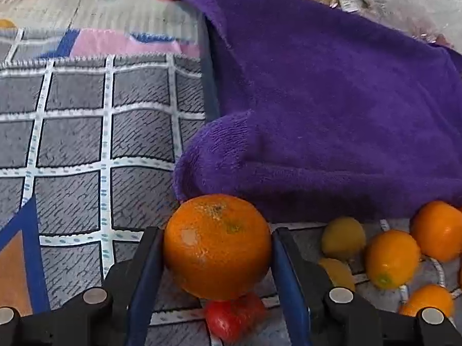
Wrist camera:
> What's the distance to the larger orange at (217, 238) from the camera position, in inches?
It's about 4.0 in away.
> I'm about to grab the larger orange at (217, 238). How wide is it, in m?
I'd put it at 0.037 m.
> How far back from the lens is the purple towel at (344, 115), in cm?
23.0 cm from the camera.
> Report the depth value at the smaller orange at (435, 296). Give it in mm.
Close to 133 mm.
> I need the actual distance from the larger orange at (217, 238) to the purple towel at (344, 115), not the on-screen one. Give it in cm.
Looks like 17.2 cm.
